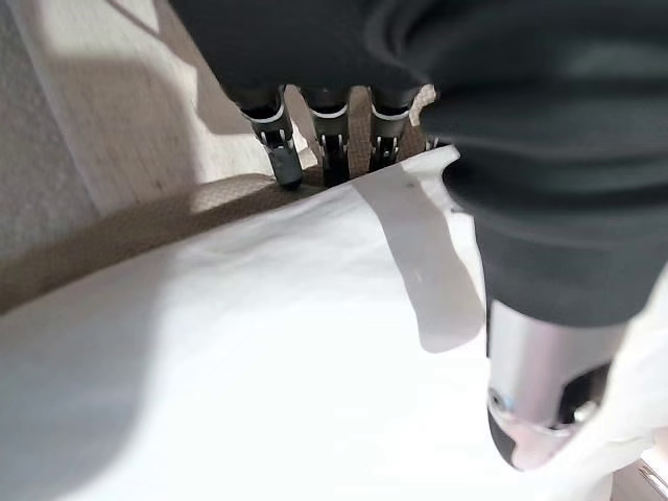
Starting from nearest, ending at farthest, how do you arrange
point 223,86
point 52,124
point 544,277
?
point 544,277
point 223,86
point 52,124

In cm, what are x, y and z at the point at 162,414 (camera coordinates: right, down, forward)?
(-6.2, 5.0, 11.3)

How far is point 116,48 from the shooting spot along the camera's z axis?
0.129 meters

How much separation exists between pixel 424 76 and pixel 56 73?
0.473 feet

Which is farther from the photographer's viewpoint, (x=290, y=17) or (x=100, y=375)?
(x=100, y=375)

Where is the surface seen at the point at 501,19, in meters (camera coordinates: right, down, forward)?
(0.020, -0.031, 0.041)

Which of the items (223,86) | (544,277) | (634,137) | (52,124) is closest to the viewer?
(634,137)

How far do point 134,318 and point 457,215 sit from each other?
126 mm

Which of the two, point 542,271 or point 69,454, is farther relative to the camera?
point 69,454

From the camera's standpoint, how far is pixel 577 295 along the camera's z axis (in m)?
0.062

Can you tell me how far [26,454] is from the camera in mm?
103

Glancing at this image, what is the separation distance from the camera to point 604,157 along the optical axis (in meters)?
0.045

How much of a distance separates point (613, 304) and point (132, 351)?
134mm

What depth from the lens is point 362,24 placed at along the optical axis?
5.5cm

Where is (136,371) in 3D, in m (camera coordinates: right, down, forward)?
(-0.070, 0.035, 0.111)

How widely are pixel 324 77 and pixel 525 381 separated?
0.283 feet

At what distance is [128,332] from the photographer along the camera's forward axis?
0.112m

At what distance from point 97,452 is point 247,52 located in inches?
5.06

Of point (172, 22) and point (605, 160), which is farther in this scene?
point (172, 22)

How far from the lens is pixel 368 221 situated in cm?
12.7

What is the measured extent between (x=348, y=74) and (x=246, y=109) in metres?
0.053

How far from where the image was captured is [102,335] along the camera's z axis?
0.364 ft

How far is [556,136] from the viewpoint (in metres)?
0.045
